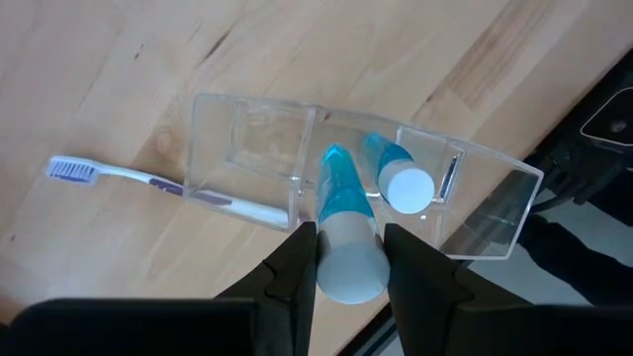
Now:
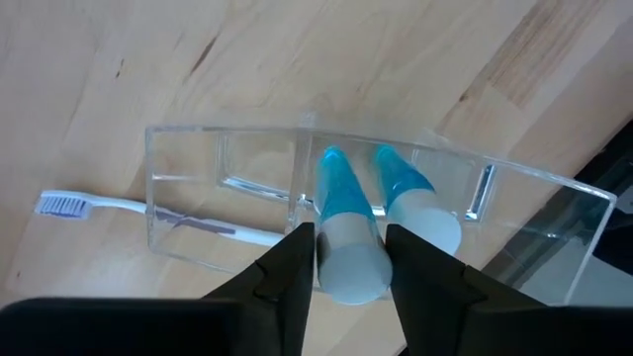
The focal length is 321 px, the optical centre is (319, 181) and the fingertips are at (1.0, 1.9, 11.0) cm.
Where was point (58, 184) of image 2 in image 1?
[67, 151]
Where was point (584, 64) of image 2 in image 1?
[520, 80]
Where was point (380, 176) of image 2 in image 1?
[367, 155]
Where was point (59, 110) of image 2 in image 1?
[77, 83]
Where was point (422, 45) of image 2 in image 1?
[399, 54]
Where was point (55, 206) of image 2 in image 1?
[65, 170]
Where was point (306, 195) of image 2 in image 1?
[302, 176]
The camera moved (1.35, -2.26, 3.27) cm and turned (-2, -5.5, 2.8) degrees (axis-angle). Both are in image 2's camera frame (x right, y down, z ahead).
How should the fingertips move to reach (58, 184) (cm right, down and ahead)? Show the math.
Match in image 1: (67, 151)
Lens distortion: small
Corrected for the turn = (67, 151) rotated by (2, 5.5, -2.8) degrees = (111, 153)
Shift in x = 111 - 58 = 53 px
Pixels from centre = 111 - 319 = -208 px
Depth = (focal length · move right - pixels from centre · move ahead) / shift = (321 · 1.35 - (-208) · 3.27) / 53 = (433.35 - (-680.16)) / 53 = 1113.51 / 53 = 21.0 cm
Right of the camera ≈ -17.3 cm
Down from the camera ≈ 0.2 cm
From the fingertips = (right, down, depth) - fingertips = (-17.3, 0.2, 21.0) - (1.0, 1.9, 11.0) = (-18.3, -1.7, 10.0) cm
Would closing now pinch that exact spot? no
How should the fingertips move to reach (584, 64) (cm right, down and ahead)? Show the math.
Match in image 1: (520, 80)
Lens distortion: small
Corrected for the turn = (520, 80) rotated by (2, 5.5, -2.8) degrees = (563, 49)
Shift in x = 563 - 584 = -21 px
Pixels from centre = 563 - 319 = 244 px
Depth = (focal length · move right - pixels from centre · move ahead) / shift = (321 · 1.35 - 244 · 3.27) / (-21) = (433.35 - 797.88) / (-21) = -364.53 / (-21) = 17.4 cm
Right of the camera = (x - centre x) · depth / focal length = (584 - 319) · 17.4 / 321 = 14.4 cm
Down from the camera = (y - centre y) · depth / focal length = (64 - 181) · 17.4 / 321 = -6.3 cm
From the fingertips = (right, down, depth) - fingertips = (14.4, -6.3, 17.4) - (1.0, 1.9, 11.0) = (13.4, -8.2, 6.4) cm
Would closing now pinch that exact spot? no
